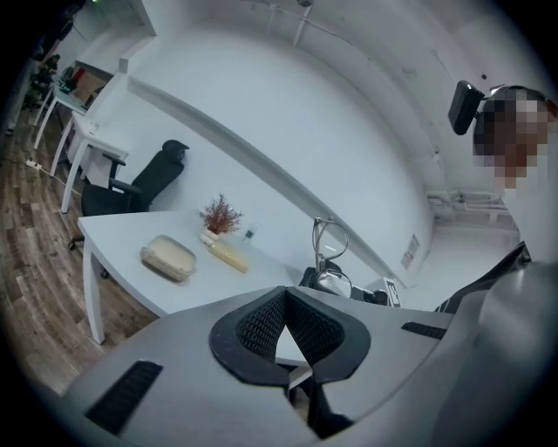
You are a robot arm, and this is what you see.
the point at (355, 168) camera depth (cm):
123.0
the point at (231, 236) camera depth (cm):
108.3
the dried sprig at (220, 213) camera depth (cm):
64.4
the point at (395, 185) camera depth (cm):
140.8
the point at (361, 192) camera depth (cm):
128.1
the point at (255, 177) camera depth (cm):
116.8
